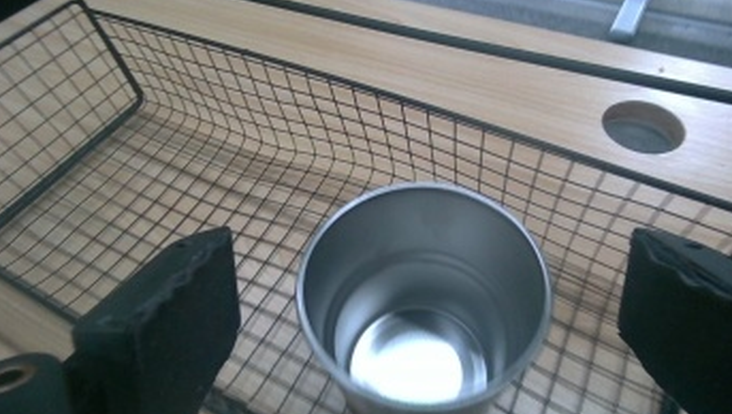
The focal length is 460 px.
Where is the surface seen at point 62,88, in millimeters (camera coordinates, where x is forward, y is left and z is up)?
(376, 237, 93)

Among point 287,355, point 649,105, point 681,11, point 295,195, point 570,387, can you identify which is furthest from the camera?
point 681,11

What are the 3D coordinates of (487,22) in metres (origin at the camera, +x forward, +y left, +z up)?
(0.382, -0.101, 0.152)

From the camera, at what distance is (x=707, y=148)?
0.905 feet

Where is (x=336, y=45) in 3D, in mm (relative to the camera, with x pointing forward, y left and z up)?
(380, 23, 130)

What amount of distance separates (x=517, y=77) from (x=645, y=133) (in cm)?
9.5

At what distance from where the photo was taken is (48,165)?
32.0 centimetres

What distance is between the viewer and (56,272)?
10.39 inches

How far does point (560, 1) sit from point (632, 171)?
5.609 feet

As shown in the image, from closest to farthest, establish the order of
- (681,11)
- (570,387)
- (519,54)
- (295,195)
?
1. (519,54)
2. (570,387)
3. (295,195)
4. (681,11)

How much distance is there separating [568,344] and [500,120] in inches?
6.20

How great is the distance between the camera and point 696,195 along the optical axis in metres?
0.17

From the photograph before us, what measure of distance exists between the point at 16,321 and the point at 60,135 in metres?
0.14

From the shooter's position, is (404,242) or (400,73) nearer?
(404,242)

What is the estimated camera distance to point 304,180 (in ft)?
0.95

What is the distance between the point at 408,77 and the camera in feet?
1.13

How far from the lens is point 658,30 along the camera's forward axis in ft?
4.84

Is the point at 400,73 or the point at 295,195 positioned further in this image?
the point at 400,73

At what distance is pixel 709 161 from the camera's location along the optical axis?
269 millimetres

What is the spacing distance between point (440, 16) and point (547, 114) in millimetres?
144

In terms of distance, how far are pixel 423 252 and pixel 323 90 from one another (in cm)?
18.8

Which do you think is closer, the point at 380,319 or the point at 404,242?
the point at 404,242

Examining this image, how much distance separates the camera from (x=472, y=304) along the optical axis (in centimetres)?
19.9
